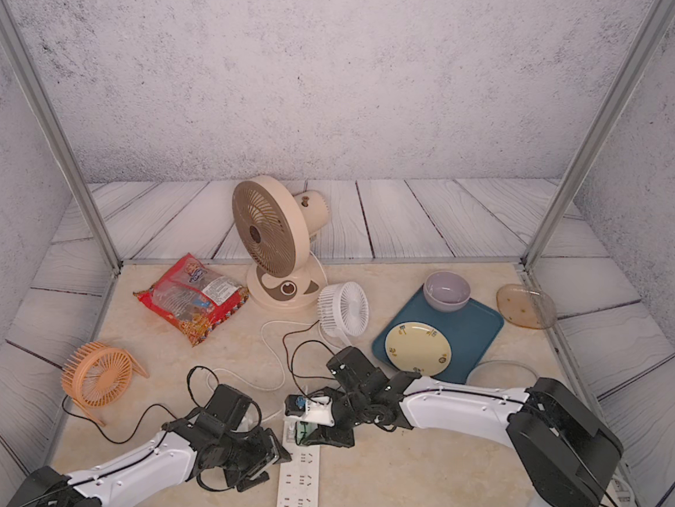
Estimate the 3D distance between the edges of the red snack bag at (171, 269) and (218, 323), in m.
0.220
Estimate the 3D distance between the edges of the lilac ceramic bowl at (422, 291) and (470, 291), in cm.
12.1
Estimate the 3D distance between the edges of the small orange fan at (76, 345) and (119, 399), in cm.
14.8
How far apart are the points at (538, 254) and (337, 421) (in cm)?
82.5
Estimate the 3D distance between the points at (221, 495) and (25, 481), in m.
0.452
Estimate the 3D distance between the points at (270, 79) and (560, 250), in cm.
84.3
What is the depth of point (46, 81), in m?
0.893
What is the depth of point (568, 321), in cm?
110.9
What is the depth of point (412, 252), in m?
1.263
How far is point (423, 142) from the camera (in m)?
1.008
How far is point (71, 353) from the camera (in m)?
0.890
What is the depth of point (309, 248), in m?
0.953
